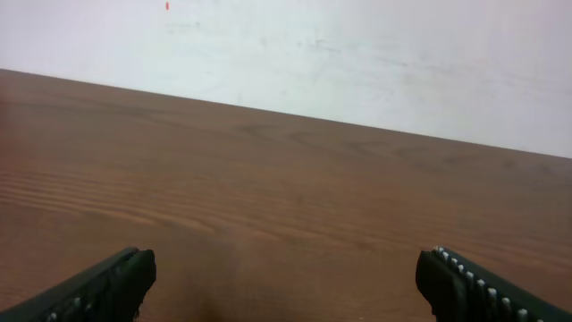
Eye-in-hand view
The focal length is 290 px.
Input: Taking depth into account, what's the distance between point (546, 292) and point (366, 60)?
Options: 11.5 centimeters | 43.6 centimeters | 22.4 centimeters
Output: 43.6 centimeters
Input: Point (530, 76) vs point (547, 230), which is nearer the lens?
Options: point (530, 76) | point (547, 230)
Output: point (547, 230)
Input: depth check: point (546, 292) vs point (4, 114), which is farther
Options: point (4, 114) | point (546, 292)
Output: point (4, 114)
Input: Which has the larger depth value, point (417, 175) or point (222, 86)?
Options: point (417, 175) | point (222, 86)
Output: point (222, 86)
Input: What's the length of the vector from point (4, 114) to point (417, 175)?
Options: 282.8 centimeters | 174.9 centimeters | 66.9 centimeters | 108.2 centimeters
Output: 66.9 centimeters
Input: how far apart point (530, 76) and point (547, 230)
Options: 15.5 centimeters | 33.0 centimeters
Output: 33.0 centimeters
